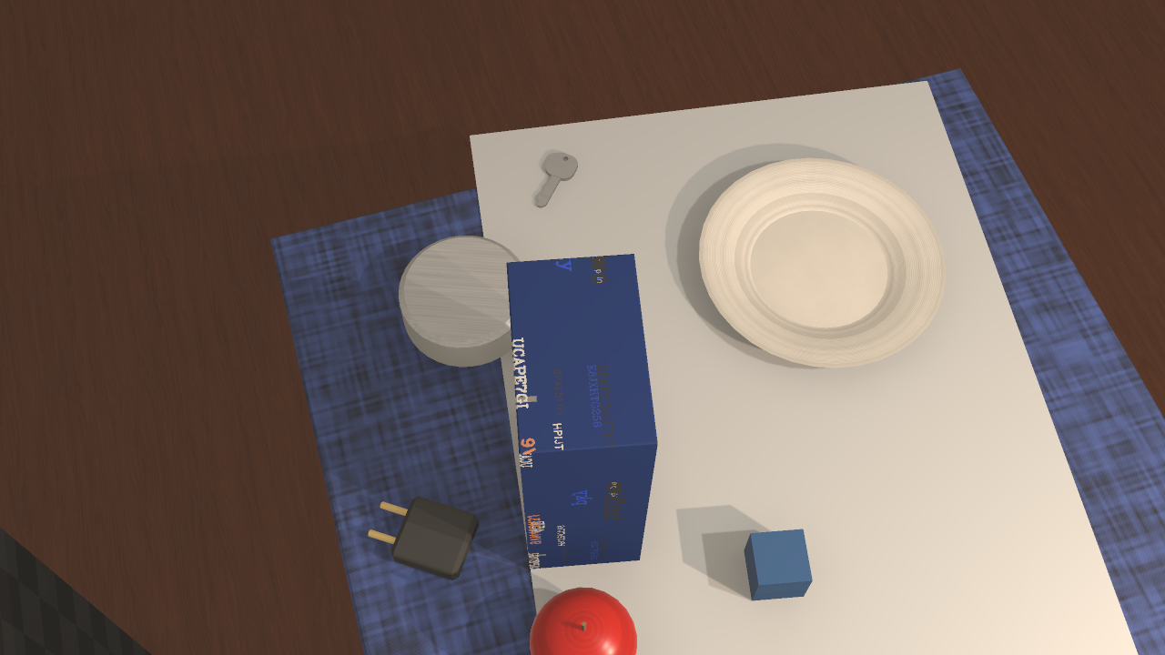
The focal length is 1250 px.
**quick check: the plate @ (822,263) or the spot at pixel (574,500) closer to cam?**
The spot at pixel (574,500)

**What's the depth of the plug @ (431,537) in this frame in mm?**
751 mm

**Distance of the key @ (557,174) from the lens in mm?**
892 mm

